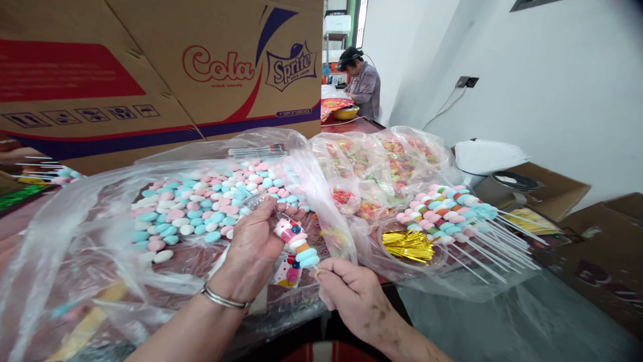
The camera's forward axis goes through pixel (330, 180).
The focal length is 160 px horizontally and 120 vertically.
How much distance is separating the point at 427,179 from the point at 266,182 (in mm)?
454

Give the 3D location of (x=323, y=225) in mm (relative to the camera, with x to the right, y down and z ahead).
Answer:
(-15, 119, 318)

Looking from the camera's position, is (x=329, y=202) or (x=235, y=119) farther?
(x=235, y=119)

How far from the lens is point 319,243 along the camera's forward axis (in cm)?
31.9

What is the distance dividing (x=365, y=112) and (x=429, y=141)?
4.592ft

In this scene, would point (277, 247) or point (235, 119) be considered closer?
point (277, 247)

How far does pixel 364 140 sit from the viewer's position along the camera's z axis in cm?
51.6

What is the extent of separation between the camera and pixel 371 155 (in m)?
0.51

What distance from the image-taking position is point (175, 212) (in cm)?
33.0

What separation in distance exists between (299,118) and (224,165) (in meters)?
0.34

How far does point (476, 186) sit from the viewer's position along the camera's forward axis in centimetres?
40.1

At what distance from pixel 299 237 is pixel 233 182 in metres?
0.28

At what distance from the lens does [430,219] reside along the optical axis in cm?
32.2

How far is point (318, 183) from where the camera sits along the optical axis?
0.34 m

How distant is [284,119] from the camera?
55.1 centimetres

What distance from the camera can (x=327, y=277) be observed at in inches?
7.41

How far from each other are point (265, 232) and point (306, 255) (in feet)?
0.22

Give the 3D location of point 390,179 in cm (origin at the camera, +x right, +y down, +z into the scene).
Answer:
(17.2, -0.2, 46.3)

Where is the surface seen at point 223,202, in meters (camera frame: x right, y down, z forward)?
(-0.244, 0.068, 0.357)

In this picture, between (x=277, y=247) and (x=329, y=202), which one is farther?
(x=329, y=202)

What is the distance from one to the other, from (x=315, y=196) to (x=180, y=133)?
1.390 feet

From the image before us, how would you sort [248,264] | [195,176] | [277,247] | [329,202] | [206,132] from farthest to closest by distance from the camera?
[206,132] → [195,176] → [329,202] → [277,247] → [248,264]

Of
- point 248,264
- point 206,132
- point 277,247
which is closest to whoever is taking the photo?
point 248,264
